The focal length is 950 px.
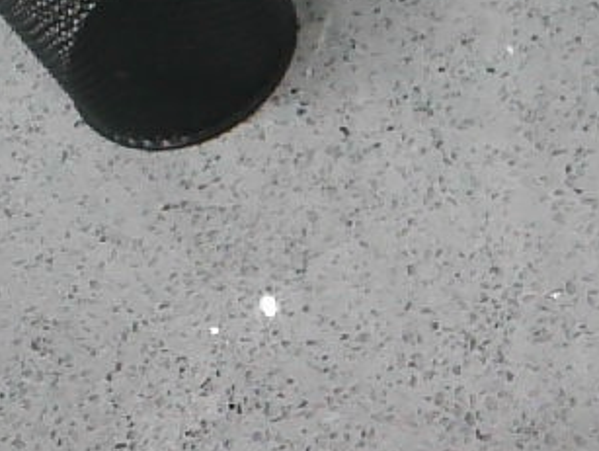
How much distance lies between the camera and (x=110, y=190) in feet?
1.051

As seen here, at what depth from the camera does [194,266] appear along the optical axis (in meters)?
0.298

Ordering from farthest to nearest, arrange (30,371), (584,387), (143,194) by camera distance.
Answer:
(143,194), (30,371), (584,387)

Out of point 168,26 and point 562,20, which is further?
point 562,20

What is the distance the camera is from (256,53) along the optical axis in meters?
0.311

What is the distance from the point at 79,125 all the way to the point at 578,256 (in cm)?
17.5

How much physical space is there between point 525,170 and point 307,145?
0.070 meters

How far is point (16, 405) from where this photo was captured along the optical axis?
0.955 ft

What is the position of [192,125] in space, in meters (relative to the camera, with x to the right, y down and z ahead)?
(-0.034, -0.032, 0.314)

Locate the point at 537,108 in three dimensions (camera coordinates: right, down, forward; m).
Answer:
(0.073, -0.036, 0.292)

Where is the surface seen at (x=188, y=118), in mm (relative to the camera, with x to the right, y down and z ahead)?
(-35, -34, 312)

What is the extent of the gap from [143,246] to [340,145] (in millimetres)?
70

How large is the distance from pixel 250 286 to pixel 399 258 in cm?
4.6

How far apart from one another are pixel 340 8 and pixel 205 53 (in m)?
0.059

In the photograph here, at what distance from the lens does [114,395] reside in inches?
11.18

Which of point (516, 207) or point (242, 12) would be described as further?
point (242, 12)

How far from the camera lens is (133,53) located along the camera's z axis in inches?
11.31

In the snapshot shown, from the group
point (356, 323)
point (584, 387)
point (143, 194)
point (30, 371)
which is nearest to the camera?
point (584, 387)

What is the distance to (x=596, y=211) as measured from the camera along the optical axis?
0.270 meters

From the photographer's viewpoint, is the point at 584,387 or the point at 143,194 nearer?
the point at 584,387

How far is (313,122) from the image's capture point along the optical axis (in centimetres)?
31.2

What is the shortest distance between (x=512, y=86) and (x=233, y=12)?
8.9 cm

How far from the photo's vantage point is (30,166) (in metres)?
0.334
